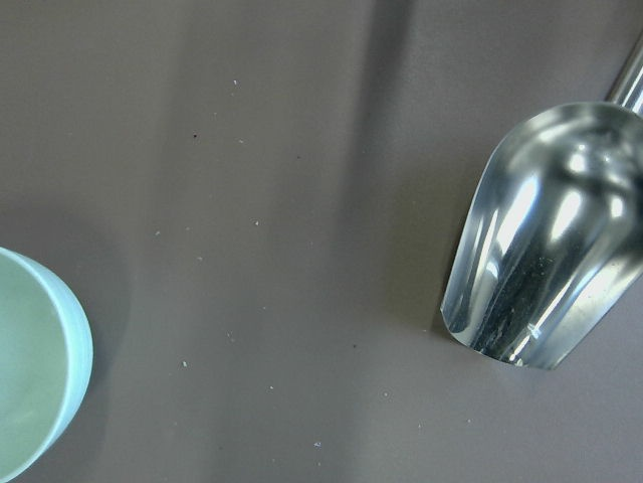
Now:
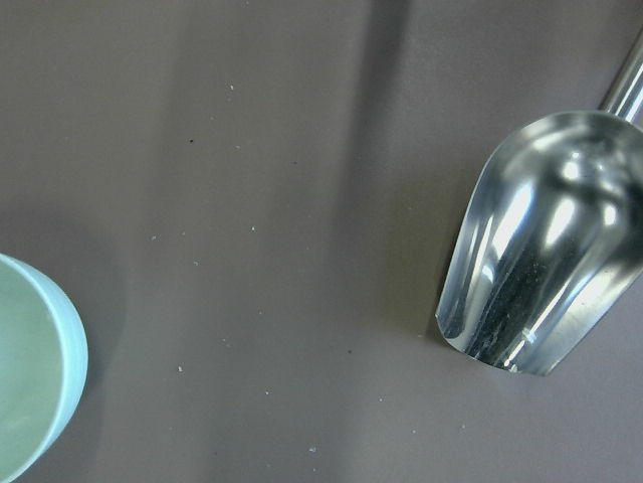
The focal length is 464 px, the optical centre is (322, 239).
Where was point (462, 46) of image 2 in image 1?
[467, 39]
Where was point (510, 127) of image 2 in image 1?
[516, 119]
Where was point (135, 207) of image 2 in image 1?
[139, 203]
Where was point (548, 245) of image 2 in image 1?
[554, 238]
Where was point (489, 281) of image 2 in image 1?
[494, 276]
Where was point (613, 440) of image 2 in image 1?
[620, 434]
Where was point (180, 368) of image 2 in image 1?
[185, 363]
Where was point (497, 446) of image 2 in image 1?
[503, 440]
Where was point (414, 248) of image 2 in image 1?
[419, 242]
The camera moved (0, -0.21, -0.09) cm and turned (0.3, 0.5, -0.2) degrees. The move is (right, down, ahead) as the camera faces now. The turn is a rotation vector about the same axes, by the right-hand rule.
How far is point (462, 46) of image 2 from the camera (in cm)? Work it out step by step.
Match in image 1: (467, 39)
Lens distortion: small
With the camera's turn undone = (467, 39) rotated by (-0.3, -0.5, 0.2) degrees = (463, 43)
Disparity in y = 43 - 46 = -3 px, too small to triangulate
Estimated depth ≈ 29.3 cm
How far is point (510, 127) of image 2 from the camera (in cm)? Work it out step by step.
Match in image 1: (516, 119)
Lens distortion: small
With the camera's turn undone = (516, 119) rotated by (-0.3, -0.5, 0.2) degrees = (511, 123)
Disparity in y = 123 - 127 = -4 px, too small to triangulate
Estimated depth ≈ 28.8 cm
